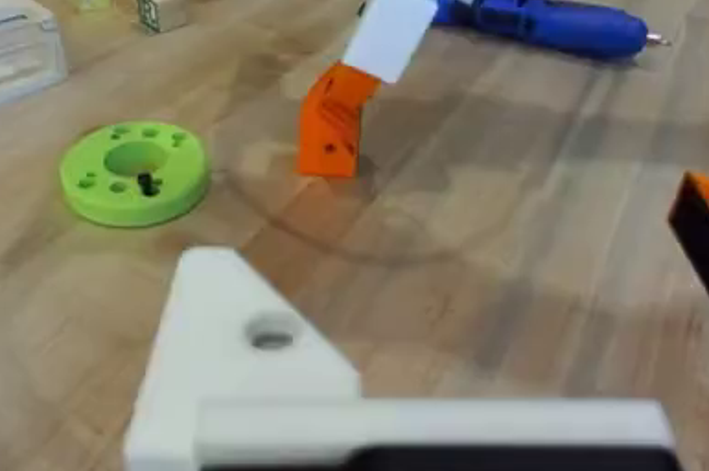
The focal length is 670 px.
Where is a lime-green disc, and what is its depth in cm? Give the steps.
Pixel: (122, 192)
Edge pixels: (59, 173), (209, 173)
Size in pixels = 209 − 59 = 150 px
Physical size ≈ 8.7 cm
Depth = focal length × physical size ÷ size in pixels = 670 × 8.7 ÷ 150 = 38.9 cm
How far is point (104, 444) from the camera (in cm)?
29.1
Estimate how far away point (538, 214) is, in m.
0.441
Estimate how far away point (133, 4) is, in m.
0.625
